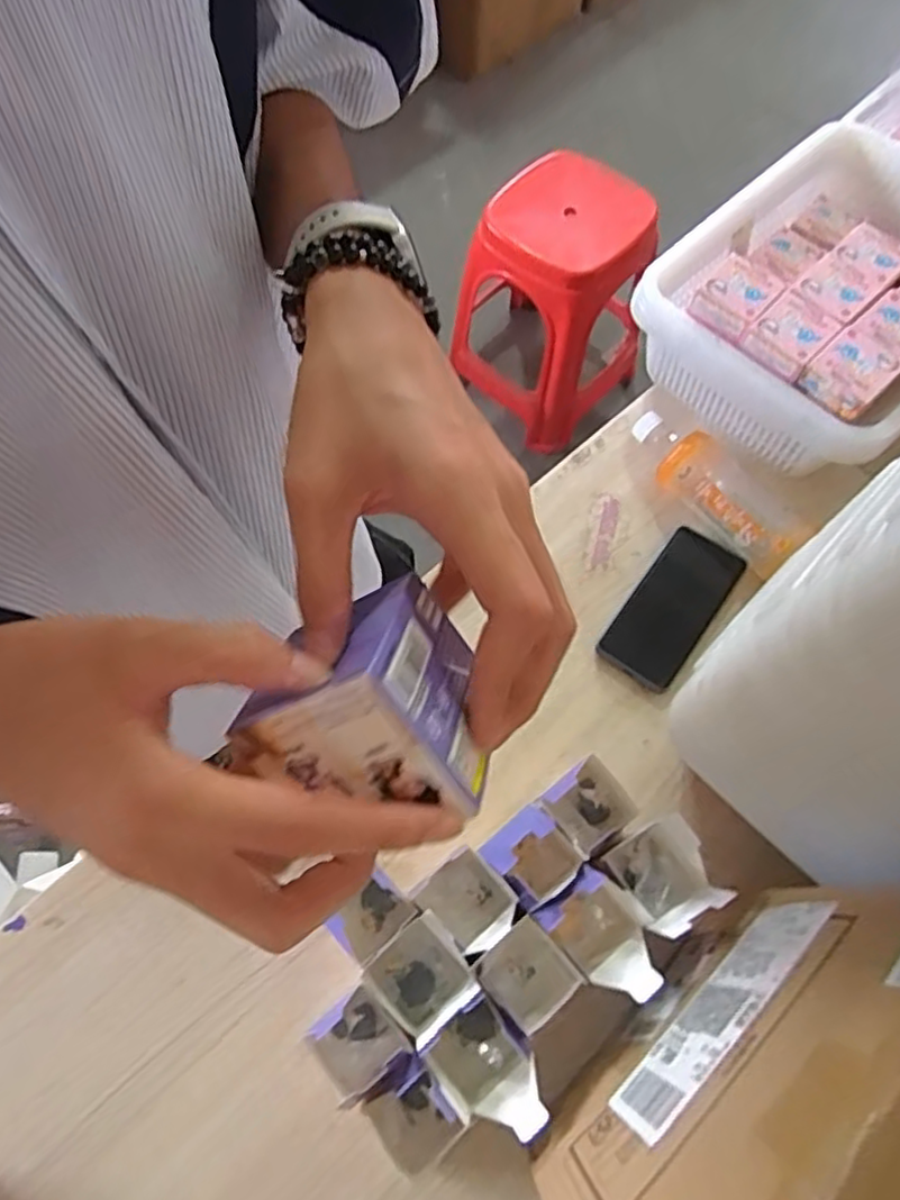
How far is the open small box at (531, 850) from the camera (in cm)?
56.7
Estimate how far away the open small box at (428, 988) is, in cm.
54.9
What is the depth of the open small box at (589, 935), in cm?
55.0
